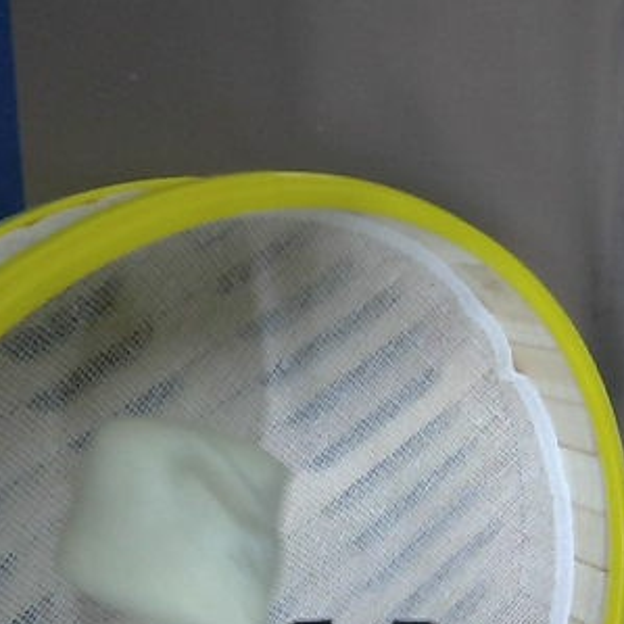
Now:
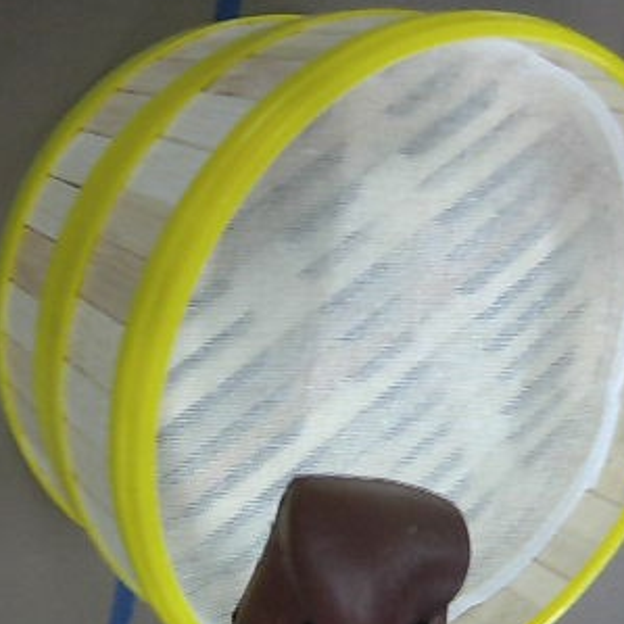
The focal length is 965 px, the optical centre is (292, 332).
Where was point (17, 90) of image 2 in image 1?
out of view
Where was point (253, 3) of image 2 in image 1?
[39, 185]
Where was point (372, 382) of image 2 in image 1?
out of view
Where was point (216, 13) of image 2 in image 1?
out of view
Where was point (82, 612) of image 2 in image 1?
out of view
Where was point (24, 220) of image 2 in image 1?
out of view
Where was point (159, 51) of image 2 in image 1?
out of view
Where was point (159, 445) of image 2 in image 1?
out of view
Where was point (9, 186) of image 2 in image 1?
out of view
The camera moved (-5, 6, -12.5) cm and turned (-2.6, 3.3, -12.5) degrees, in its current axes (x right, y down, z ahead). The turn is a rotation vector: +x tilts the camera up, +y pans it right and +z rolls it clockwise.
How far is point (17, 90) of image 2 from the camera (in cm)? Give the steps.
Match in image 1: out of view, so can't triangulate
Depth ≈ 31.6 cm
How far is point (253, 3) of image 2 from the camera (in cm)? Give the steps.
Match in image 1: (39, 185)
Lens distortion: small
With the camera's turn undone = (39, 185) rotated by (2.6, -3.3, 12.5) degrees = (20, 79)
Parallax in x = 20 − 253 = -233 px
Pixels from centre = 20 − 292 = -272 px
Depth = (focal length × move right − pixels from centre × move ahead) / parallax = (965 × (-5) − (-272) × (-12.5)) / (-233) = (-4825 − 3400) / (-233) = -8225 / (-233) = 35.3 cm
